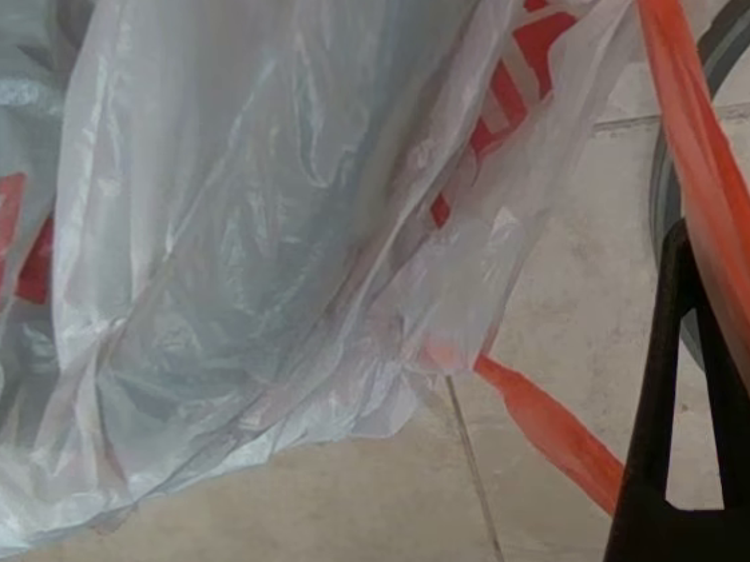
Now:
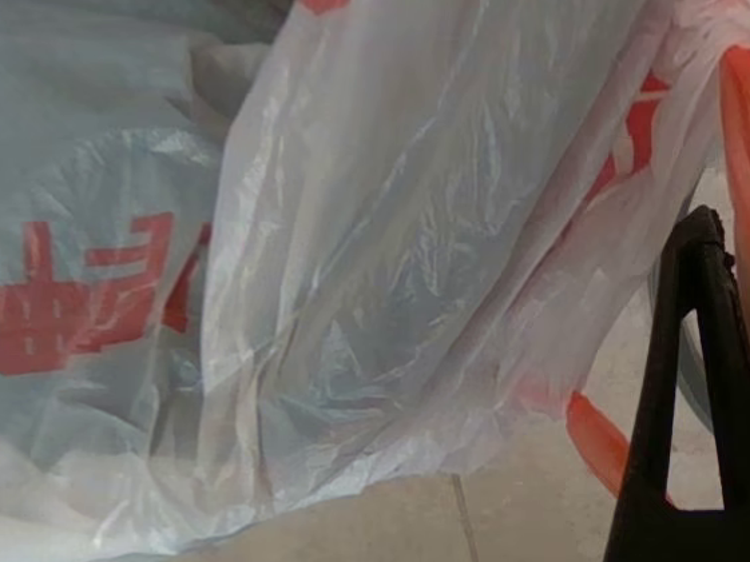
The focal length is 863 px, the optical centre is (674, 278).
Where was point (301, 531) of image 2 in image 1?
[315, 493]
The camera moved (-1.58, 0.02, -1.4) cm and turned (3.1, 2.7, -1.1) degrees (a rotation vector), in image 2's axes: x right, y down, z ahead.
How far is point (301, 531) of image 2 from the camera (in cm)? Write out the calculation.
Same point in image 1: (315, 493)
Lens distortion: small
Without the rotation = (315, 493) rotated by (-3.1, -2.7, 1.1) degrees = (256, 541)
Shift in x = 256 - 301 = -45 px
Pixels from centre = 256 - 674 = -418 px
Depth = (focal length * move right - pixels from centre * move ahead) / shift = (863 * (-1.58) - (-418) * (-1.4)) / (-45) = (-1363.54 - 585.2) / (-45) = -1948.74 / (-45) = 43.3 cm
